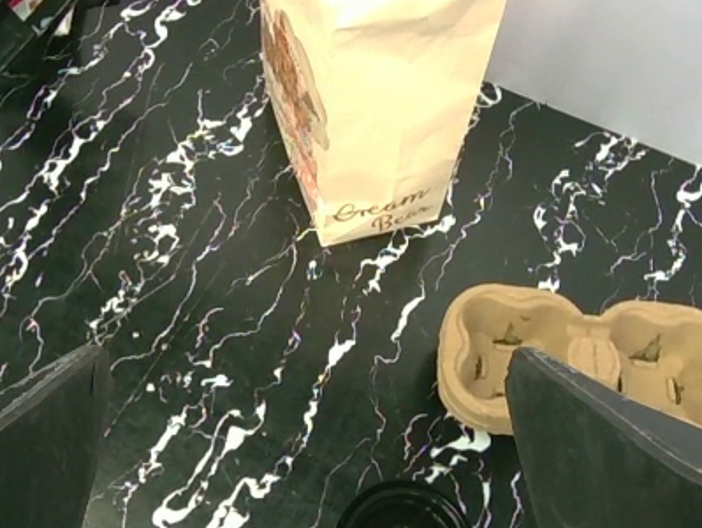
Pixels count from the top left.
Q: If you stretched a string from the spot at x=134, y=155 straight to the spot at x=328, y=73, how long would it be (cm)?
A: 29.5 cm.
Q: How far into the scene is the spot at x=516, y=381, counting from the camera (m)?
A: 0.145 m.
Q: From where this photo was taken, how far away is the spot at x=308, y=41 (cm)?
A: 44.4 cm.
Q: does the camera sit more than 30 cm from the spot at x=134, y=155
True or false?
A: True.
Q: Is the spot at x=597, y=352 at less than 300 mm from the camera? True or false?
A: False.
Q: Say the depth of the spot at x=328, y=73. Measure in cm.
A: 43.4 cm.
